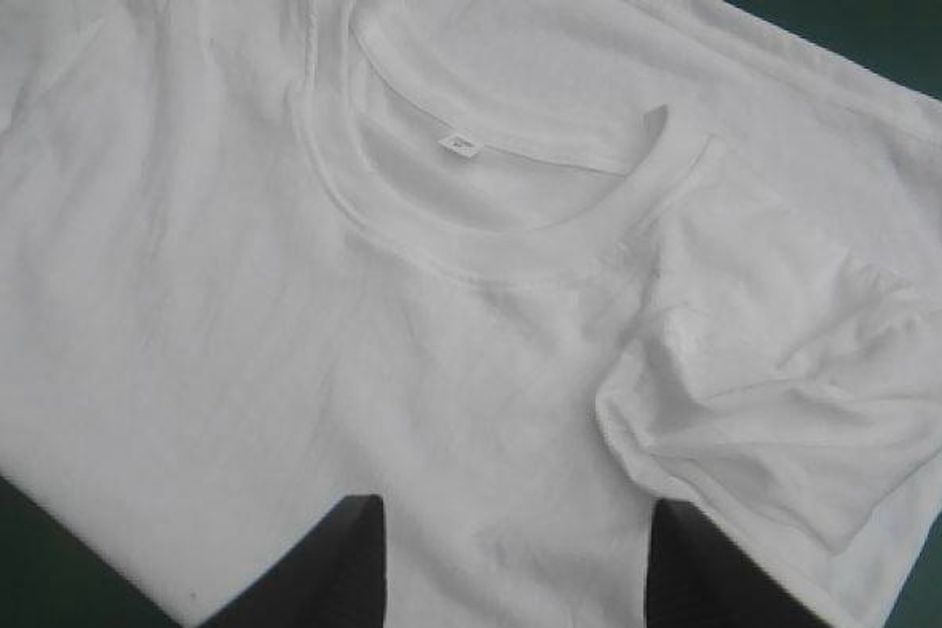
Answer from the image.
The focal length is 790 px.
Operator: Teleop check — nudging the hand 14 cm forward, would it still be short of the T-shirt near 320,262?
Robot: Yes.
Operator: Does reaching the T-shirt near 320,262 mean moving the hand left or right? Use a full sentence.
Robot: To reach the T-shirt near 320,262, the hand has to go left.
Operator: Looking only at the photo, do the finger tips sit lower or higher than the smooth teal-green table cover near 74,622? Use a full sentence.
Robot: In the photo, the finger tips appear higher than the smooth teal-green table cover near 74,622.
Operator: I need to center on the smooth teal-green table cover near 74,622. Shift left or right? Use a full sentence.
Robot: To bring the tool in line with the smooth teal-green table cover near 74,622, nudge it left.
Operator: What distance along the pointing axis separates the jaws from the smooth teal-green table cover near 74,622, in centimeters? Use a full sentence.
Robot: The forward offset of the smooth teal-green table cover near 74,622 from the gripper's fingertips along the gripper's axis is 14.1 cm.
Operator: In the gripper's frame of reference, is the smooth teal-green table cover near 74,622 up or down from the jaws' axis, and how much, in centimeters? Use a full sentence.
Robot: The up/down move of the end effector in its own frame that lines it up with the smooth teal-green table cover near 74,622 is 13.1 cm down.
